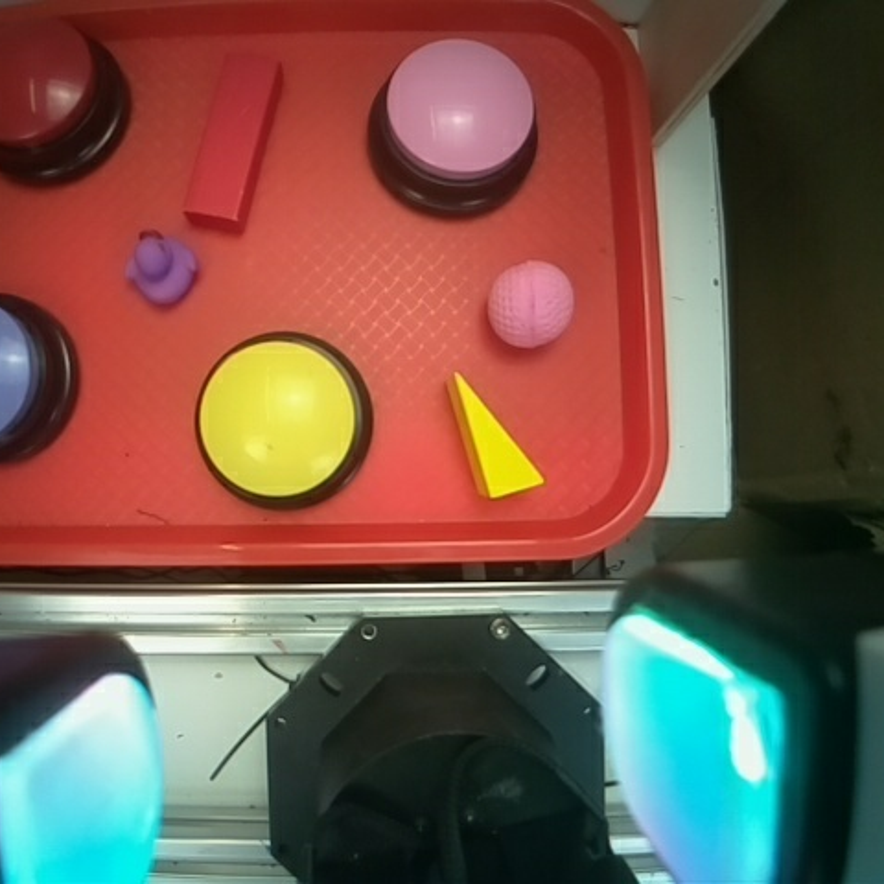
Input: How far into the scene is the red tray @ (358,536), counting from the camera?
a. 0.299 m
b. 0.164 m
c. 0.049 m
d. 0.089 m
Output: a
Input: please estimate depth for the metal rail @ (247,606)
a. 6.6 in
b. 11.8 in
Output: b
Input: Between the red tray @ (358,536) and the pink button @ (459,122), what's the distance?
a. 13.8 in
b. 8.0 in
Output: b
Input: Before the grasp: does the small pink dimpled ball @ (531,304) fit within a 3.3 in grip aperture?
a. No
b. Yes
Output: b
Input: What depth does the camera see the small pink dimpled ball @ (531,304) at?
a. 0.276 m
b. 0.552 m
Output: a
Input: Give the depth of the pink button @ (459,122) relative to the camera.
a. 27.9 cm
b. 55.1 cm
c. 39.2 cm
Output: a
